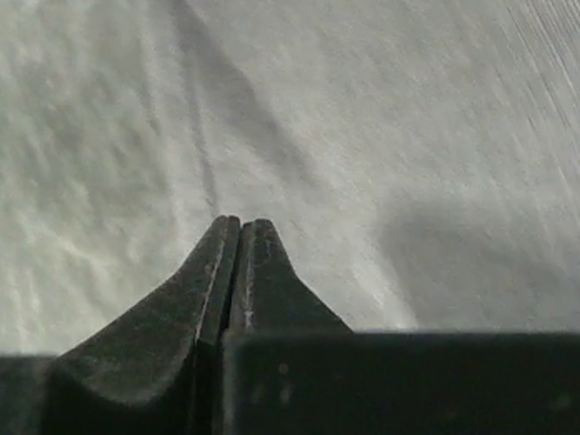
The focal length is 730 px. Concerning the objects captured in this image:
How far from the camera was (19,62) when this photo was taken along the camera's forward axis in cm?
32.9

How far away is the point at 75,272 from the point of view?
28.5 cm

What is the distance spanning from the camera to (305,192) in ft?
0.60

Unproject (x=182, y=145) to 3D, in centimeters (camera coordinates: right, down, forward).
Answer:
(-3.3, -2.2, 21.9)

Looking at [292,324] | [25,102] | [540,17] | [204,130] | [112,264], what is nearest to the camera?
[292,324]

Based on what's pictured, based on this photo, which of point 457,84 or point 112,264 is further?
point 112,264

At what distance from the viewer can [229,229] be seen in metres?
0.14

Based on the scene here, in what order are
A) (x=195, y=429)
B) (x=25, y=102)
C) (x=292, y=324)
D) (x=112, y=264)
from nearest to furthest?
1. (x=195, y=429)
2. (x=292, y=324)
3. (x=112, y=264)
4. (x=25, y=102)

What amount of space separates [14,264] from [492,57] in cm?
25.6

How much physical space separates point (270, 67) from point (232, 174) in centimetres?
3.2

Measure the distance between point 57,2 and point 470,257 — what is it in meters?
0.23

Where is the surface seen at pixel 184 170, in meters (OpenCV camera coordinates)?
(-0.032, -0.014, 0.219)

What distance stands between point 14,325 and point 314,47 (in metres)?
0.22

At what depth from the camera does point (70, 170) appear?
0.29 metres

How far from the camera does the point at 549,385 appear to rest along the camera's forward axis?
0.03 metres

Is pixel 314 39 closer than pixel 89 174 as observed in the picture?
Yes

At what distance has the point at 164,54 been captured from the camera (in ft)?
0.74

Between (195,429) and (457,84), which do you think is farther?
(457,84)

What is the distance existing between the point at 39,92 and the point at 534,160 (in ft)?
0.78

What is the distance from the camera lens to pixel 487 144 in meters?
0.14

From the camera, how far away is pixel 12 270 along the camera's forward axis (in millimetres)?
331

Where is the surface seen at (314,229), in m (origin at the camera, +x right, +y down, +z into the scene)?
(0.006, 0.003, 0.180)

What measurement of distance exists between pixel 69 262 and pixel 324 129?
0.497 feet
